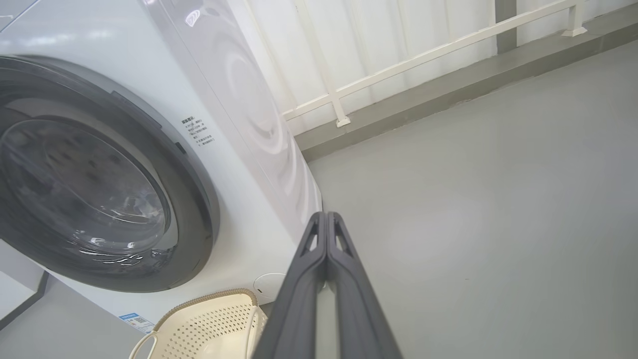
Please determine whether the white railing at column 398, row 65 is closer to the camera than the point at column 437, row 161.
no
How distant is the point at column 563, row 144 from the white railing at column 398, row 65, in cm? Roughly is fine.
78 cm
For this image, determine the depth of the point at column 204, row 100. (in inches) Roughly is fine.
14 in
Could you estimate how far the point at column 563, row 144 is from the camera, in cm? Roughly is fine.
69 cm
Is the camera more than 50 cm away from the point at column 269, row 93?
yes
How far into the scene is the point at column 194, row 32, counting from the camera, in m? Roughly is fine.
0.40 m
